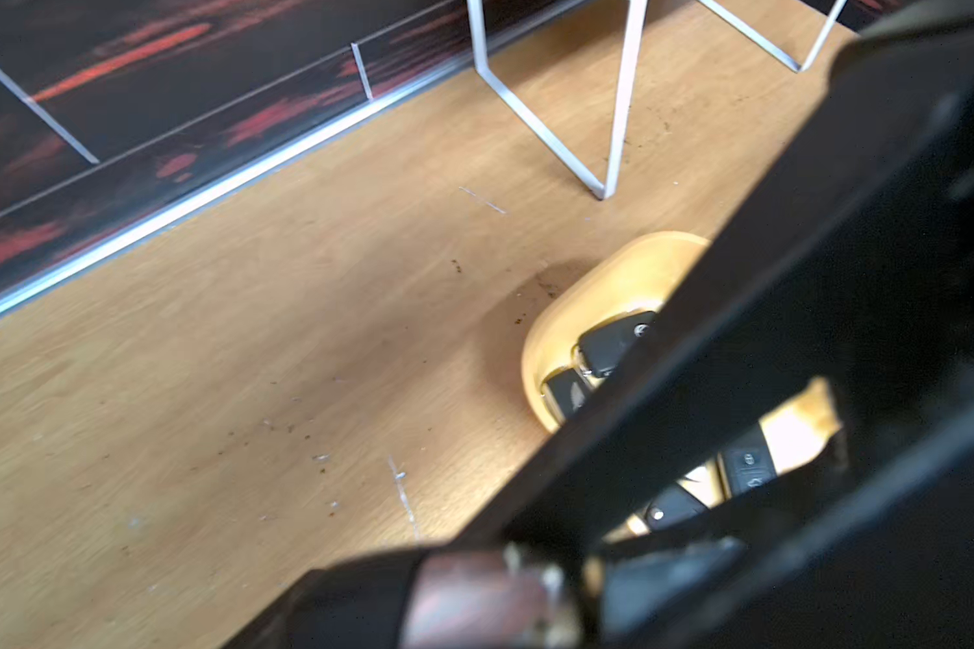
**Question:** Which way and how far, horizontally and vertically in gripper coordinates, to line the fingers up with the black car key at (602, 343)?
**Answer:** 4.3 cm to the right, then 4.3 cm down.

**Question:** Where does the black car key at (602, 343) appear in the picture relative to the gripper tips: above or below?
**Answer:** Above.

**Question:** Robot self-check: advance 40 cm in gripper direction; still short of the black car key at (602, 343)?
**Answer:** No.

